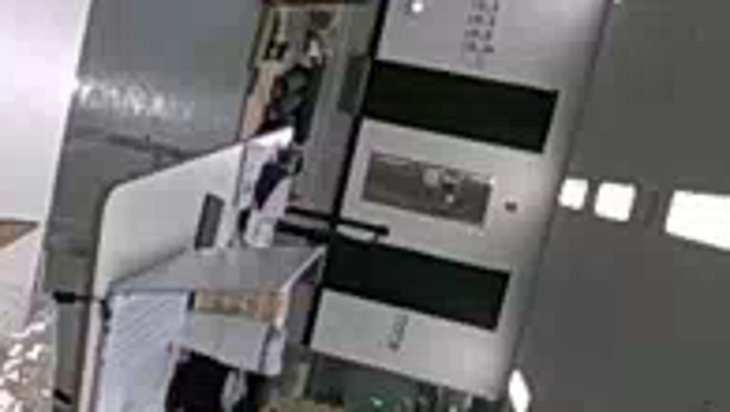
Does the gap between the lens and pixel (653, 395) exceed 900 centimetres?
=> No.
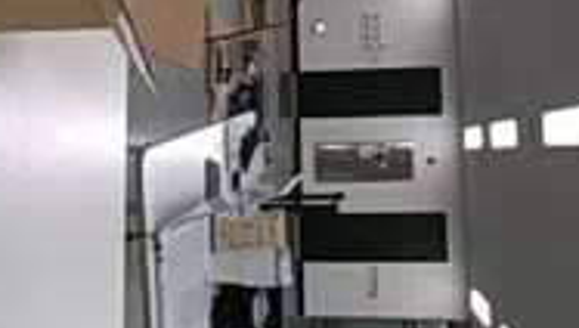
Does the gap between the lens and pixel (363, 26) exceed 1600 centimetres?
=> No.
